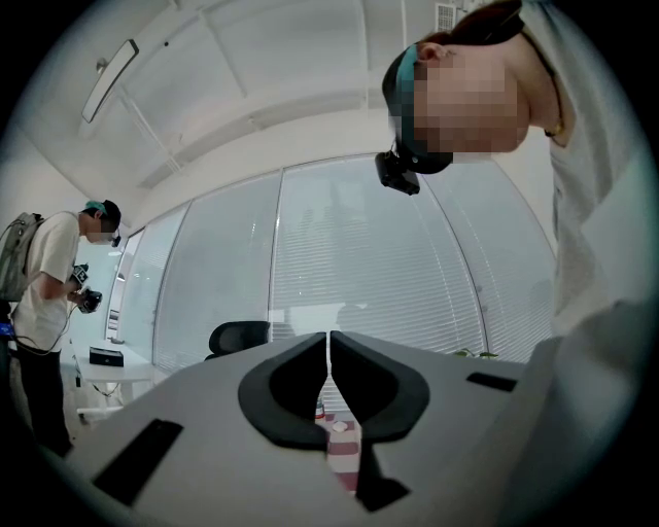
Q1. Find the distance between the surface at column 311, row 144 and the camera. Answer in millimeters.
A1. It's 1316 millimeters away.

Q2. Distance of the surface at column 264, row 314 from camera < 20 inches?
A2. Nope.

